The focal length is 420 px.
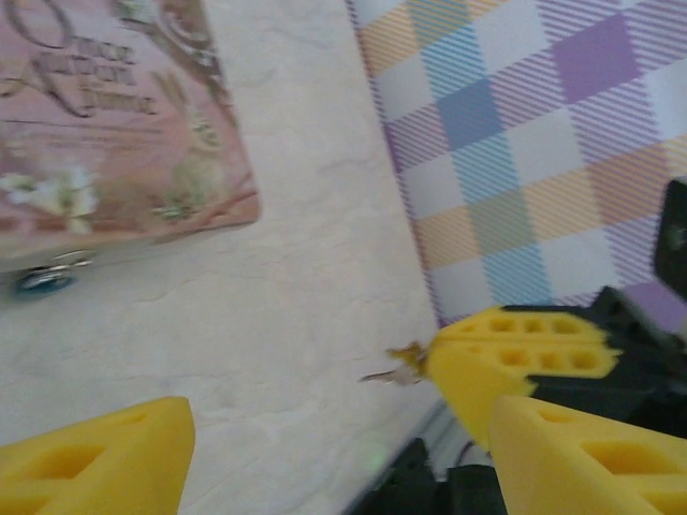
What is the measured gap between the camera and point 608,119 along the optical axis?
561mm

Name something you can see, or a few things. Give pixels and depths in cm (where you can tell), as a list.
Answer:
- key [389, 374]
- padlock [46, 281]: 20.4 cm

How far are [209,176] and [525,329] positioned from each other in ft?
0.627

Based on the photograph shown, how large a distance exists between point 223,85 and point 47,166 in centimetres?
13.5

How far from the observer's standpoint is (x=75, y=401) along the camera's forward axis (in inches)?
9.58

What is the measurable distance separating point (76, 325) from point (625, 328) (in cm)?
28.9

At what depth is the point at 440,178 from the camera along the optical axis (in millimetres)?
699

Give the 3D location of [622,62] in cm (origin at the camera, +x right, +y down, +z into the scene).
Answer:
(37.2, -25.7, 54.5)

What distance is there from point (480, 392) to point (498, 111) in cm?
59.0

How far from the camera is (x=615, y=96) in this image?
0.553 meters

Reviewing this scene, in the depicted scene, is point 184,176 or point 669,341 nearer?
point 669,341

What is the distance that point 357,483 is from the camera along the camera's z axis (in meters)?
0.423

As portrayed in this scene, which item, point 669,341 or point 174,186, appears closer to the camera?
point 669,341

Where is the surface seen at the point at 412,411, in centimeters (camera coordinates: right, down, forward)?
(9.7, 19.6, 53.9)

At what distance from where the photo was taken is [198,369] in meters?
0.312

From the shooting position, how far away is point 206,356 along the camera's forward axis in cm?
32.1

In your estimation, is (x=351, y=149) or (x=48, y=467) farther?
(x=351, y=149)

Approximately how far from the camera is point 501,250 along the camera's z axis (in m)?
0.660
